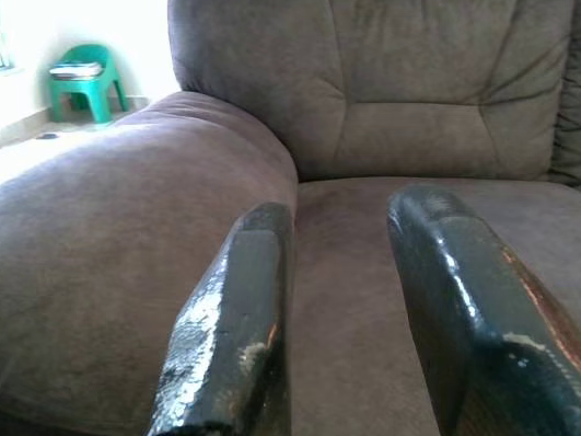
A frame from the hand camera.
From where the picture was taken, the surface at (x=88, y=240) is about 29.9 cm away.
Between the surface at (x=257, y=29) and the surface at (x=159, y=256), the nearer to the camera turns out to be the surface at (x=159, y=256).
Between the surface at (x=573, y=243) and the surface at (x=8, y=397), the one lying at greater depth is the surface at (x=573, y=243).
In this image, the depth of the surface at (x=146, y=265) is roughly 30.0 cm.
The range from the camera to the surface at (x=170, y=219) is 35.1 cm.
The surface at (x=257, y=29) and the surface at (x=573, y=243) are 54.9 cm apart.
